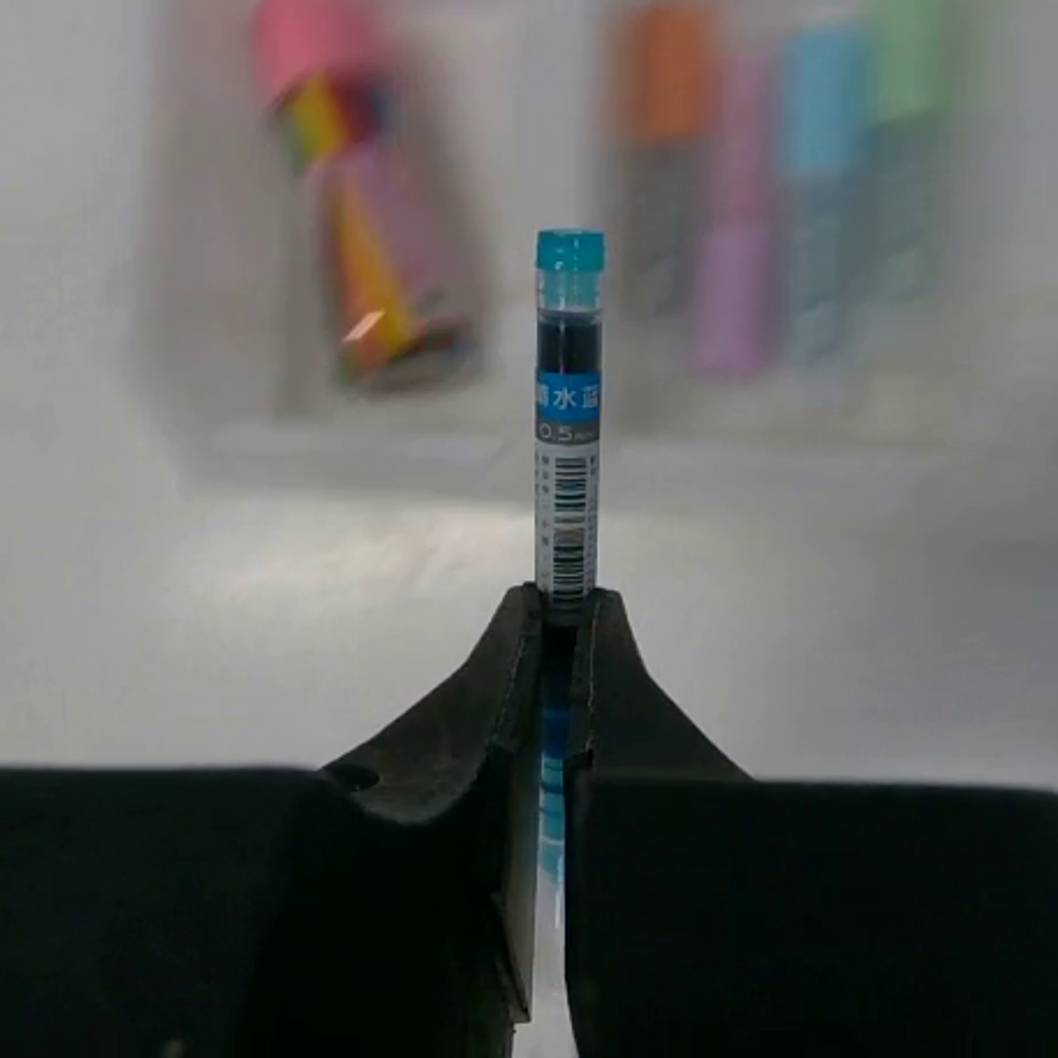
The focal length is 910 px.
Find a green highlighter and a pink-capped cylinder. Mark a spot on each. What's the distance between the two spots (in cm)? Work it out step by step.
Green highlighter: at (908, 5), depth ≈ 27.1 cm
Pink-capped cylinder: at (732, 306), depth ≈ 28.1 cm
Offset in the image plane ≈ 10.3 cm
Depth offset = 28.1 − 27.1 = 1.0 cm
Straight-line distance = √(offset in the image plane² + depth offset²) = √(10.3² + 1.0²) = 10.3 cm
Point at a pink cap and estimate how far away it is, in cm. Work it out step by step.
Position in the image: (316, 26)
Edges: (253, 48), (378, 16)
Size in pixels = √((378 − 253)² + (48 − 16)²) = 129 px
Actual size ≈ 3.9 cm
Distance = focal length × actual size ÷ size in pixels = 910 × 3.9 ÷ 129 = 27.5 cm
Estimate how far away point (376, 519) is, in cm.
31.1
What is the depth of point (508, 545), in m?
0.30
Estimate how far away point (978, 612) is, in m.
0.28
